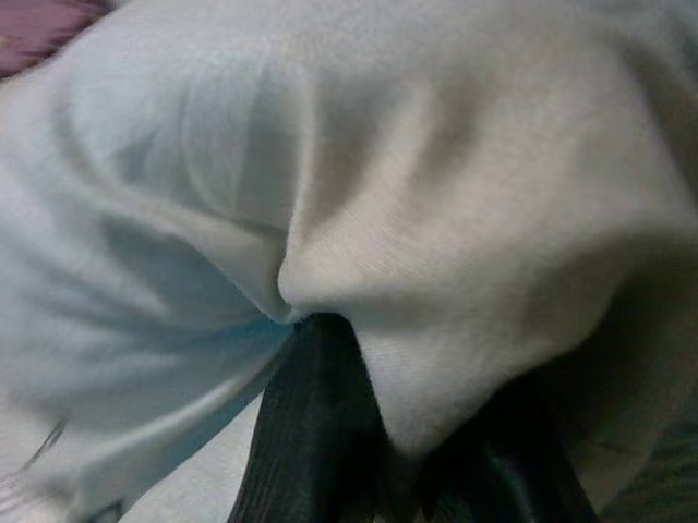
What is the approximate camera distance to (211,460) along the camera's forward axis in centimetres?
9.6

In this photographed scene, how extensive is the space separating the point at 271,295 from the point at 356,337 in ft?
0.048

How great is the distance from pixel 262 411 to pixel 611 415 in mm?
60

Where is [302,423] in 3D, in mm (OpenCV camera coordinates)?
(-6, 22, 58)

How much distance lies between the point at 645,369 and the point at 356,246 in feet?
0.168

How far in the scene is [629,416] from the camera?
0.075 meters

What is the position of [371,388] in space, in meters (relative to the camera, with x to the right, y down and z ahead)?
(0.003, 0.018, 0.061)

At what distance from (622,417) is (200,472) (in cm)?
8.3

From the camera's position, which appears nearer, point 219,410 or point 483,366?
point 483,366

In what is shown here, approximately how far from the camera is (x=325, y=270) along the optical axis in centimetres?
6.2

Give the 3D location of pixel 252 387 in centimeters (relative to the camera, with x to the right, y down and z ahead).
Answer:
(-2.0, 2.7, 9.2)

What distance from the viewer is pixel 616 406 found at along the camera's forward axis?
0.076m

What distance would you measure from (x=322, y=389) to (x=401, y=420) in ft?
0.037

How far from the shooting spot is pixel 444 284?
54 mm

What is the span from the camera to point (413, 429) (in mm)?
57

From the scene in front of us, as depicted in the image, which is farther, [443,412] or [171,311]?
[171,311]

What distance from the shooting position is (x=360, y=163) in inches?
2.42

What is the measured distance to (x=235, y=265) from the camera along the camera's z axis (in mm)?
79

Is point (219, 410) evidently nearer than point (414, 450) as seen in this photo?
No

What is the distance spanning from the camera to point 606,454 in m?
0.079

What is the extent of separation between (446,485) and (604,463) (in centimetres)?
4.1
